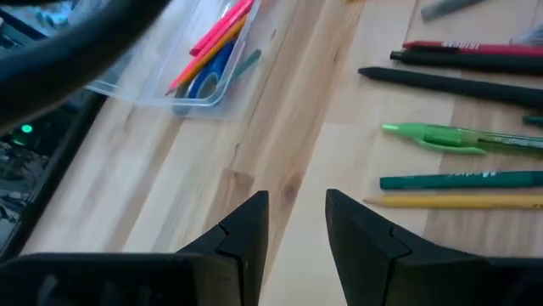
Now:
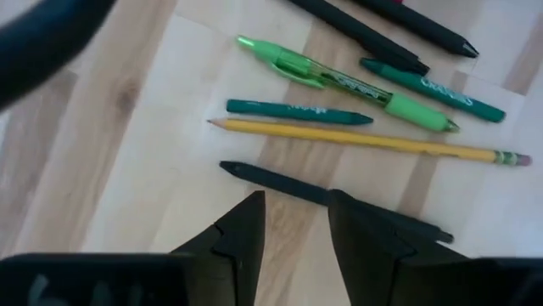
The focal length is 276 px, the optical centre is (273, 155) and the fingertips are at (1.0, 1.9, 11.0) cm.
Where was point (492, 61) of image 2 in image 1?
out of view
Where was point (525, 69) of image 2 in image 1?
out of view
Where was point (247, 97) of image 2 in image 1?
[399, 173]
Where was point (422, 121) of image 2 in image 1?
out of view
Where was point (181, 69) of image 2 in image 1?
[335, 160]
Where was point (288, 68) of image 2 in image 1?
[438, 141]
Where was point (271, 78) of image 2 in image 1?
[421, 154]
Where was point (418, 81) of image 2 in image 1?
out of view
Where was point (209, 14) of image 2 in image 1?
[354, 116]
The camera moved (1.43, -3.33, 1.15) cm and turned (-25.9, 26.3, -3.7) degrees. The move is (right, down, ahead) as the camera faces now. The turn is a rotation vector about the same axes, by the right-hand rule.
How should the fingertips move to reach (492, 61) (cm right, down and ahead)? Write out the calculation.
Match in image 1: out of view, so can't triangulate
Depth by eye ≈ 16.4 cm
Right of the camera ≈ 13.2 cm
Down from the camera ≈ -5.7 cm
Offset = (right, down, depth) - fingertips = (13.2, -5.7, 16.4) - (1.0, 1.9, 11.0) = (12.2, -7.6, 5.4) cm
Between the fingers? no
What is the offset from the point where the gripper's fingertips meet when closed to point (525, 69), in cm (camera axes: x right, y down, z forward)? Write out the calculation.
Match in image 1: out of view, so can't triangulate
Depth by eye ≈ 16.3 cm
Right of the camera ≈ 15.1 cm
Down from the camera ≈ -5.2 cm
Offset = (right, down, depth) - fingertips = (15.1, -5.2, 16.3) - (1.0, 1.9, 11.0) = (14.1, -7.1, 5.3) cm
Between the fingers? no
